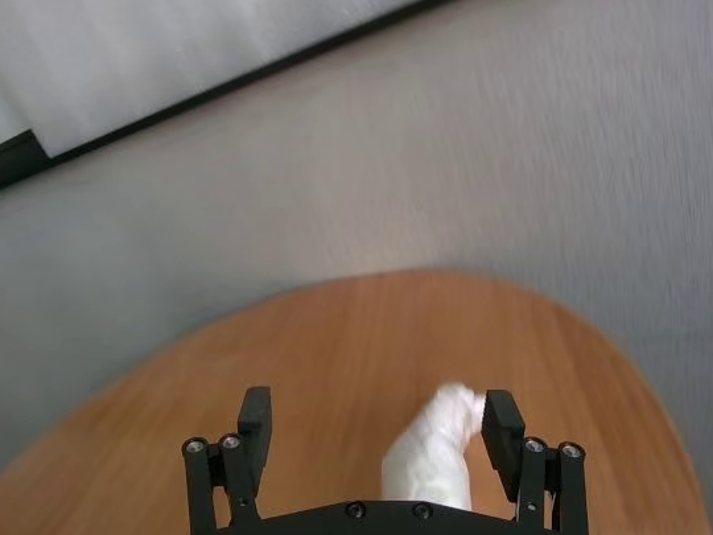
Q1. Give the depth of the point at 299,488 relative to the camera. Give it in inches. Number only.
A1. 13.8

Q2. What's the camera depth reading for the point at 192,103, in inches? Number only.
A2. 21.0

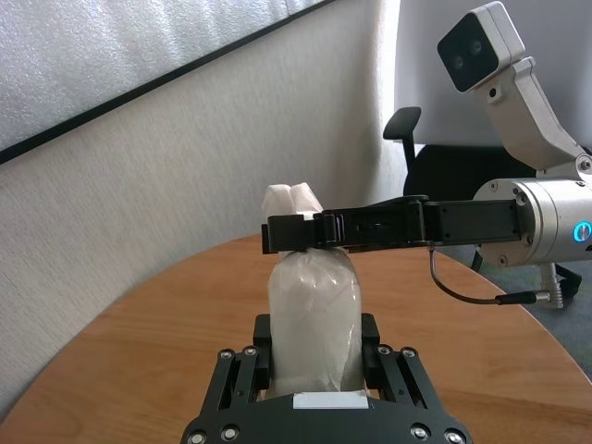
Q3. Give the depth of the black office chair at 435,166 relative to the camera. Give it in inches. Number only.
A3. 48.4

Q4. What's the camera depth reading for the bag at 313,314, in inches? Number only.
A4. 5.8

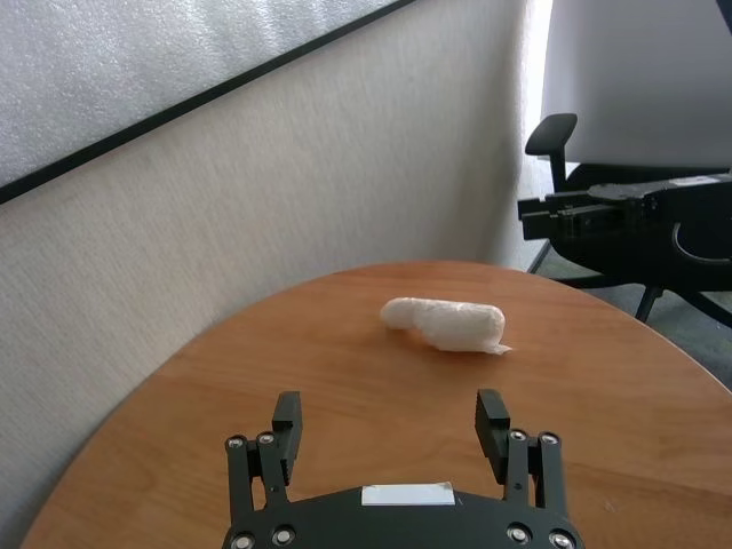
Q5. Give the depth of the point at 262,219 relative to the camera. Give it in inches. Number only.
A5. 23.5

Q6. What's the camera depth reading for the sandbag at 446,324, in inches? Number only.
A6. 16.5

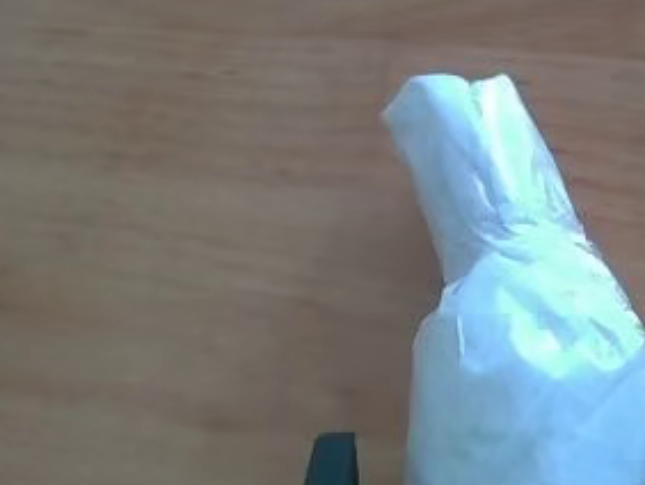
Q7. Give the depth of the sandbag at 524,433 relative to the camera. Give it in inches. Number only.
A7. 5.8

Q8. What's the camera depth reading for the point at 239,346, in inches? Number only.
A8. 9.0

